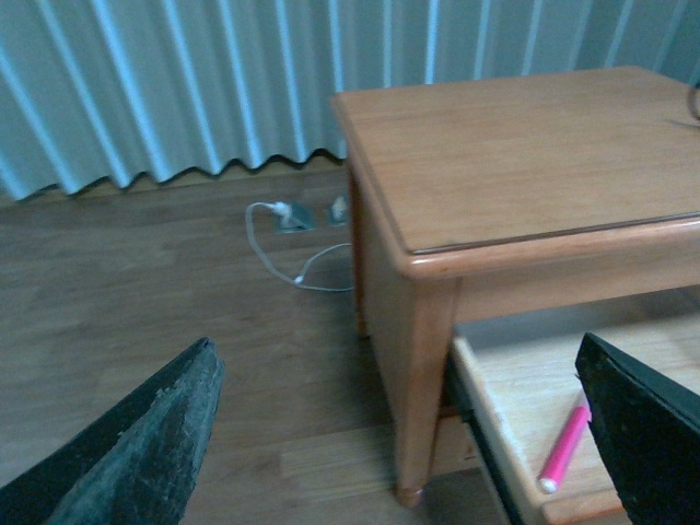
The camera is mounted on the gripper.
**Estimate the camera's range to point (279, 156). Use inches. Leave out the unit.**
64.6

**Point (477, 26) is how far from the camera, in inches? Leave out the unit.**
53.5

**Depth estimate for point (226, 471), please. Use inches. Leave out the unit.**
29.0

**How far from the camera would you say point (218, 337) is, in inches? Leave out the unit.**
38.4

